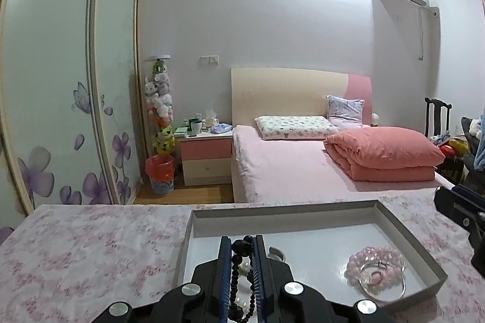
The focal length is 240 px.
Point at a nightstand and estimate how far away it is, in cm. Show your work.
Location: (205, 154)
Opposite edges: (204, 132), (208, 184)
Span in pixels = sqrt((208 - 204)**2 + (184 - 132)**2) = 52 px
Physical span ~ 46.0 cm
Distance from the camera = focal length * physical span / span in pixels = 240 * 46.0 / 52 = 212.3 cm
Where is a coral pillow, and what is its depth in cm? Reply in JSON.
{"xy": [373, 146], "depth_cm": 113.7}
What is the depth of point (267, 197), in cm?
107.7
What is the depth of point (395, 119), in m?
2.318
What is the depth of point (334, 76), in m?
2.043
